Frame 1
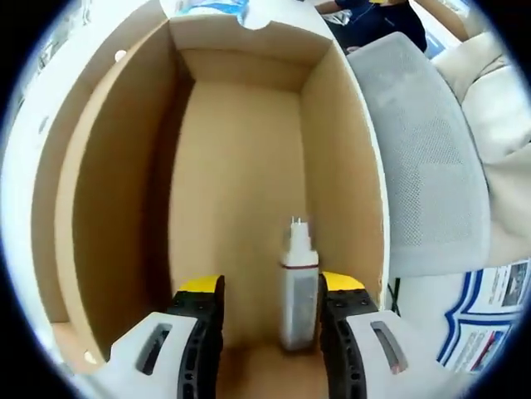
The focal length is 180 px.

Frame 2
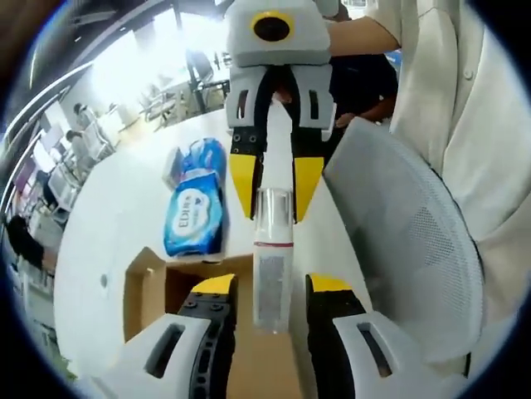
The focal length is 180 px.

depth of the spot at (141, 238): 33 cm
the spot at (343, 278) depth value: 25 cm
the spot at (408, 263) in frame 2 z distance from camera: 20 cm
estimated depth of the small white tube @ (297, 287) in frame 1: 12 cm
